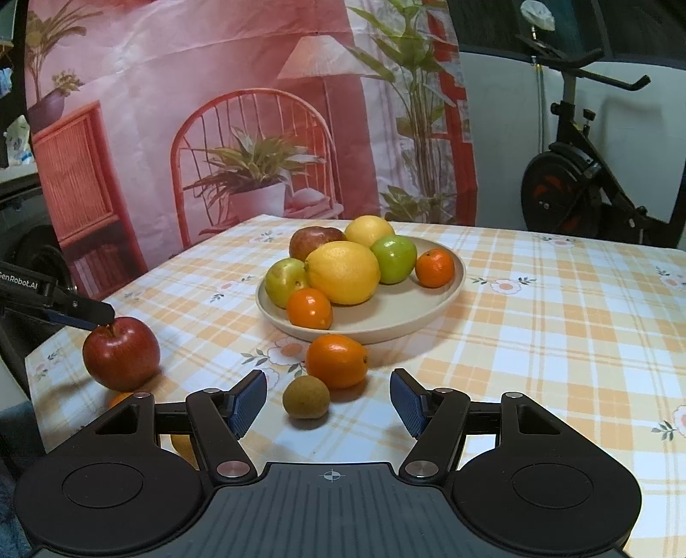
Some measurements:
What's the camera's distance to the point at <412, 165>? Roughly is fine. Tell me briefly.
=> It's roughly 860 mm from the lens.
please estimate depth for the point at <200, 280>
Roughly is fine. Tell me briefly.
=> Somewhere near 430 mm.
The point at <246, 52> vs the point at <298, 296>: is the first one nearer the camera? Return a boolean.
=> False
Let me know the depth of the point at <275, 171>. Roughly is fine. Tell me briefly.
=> Roughly 732 mm.
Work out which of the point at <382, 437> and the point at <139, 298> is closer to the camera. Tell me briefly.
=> The point at <382, 437> is closest.
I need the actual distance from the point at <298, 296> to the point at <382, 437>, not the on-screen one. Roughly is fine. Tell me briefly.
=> It's about 130 mm.
